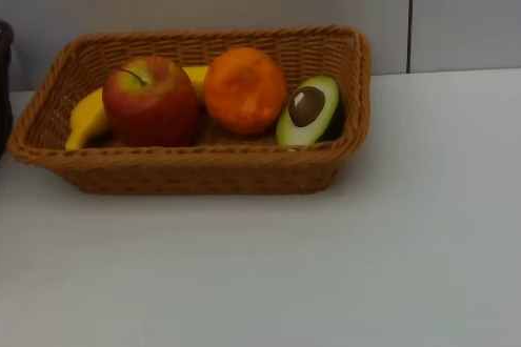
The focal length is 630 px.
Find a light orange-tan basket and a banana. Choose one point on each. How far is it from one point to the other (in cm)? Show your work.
Light orange-tan basket: pixel (188, 174), depth ≈ 52.0 cm
Banana: pixel (83, 119), depth ≈ 55.6 cm
Difference across the image ≈ 11.1 cm
Depth difference = 55.6 - 52.0 = 3.6 cm
Total distance = √(difference across the image² + depth difference²) = √(11.1² + 3.6²) = 11.7 cm
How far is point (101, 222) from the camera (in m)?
0.546
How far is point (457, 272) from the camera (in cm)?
47.9
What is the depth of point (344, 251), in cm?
50.2
